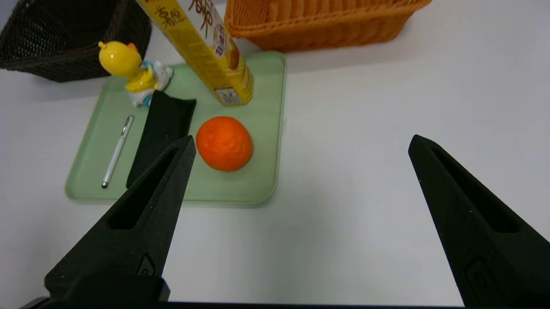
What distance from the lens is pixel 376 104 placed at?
1.299ft

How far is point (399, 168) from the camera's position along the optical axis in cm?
35.2

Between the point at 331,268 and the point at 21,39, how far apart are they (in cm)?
75.5

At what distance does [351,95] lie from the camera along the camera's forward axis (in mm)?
411

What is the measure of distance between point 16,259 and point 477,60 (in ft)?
2.52

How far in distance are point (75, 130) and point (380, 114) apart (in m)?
0.56

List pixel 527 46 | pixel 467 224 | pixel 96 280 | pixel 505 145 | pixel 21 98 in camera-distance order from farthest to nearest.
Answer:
pixel 21 98 > pixel 527 46 > pixel 505 145 > pixel 467 224 > pixel 96 280

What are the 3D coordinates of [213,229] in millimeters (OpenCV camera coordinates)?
(-88, 101, 385)

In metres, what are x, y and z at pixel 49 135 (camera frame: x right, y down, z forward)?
(-0.457, -0.042, 0.553)

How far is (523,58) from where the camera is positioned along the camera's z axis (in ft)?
1.21

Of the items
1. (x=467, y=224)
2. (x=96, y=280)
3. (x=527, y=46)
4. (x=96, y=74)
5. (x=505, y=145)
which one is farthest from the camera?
(x=96, y=74)

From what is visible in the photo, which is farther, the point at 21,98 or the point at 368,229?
the point at 21,98

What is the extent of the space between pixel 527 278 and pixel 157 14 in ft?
1.14

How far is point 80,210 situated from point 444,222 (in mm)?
535

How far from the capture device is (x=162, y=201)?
0.277 feet

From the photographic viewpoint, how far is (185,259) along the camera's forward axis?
1.241 feet

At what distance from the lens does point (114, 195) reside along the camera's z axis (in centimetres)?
44.9

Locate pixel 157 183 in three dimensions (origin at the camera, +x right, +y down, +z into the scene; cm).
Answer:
(-4.0, 0.9, 9.3)

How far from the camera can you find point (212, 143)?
1.157ft

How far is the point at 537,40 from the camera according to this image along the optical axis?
0.37 m

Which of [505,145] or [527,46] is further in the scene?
[527,46]

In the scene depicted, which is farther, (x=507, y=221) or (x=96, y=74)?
(x=96, y=74)

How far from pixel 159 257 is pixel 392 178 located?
12.69 inches
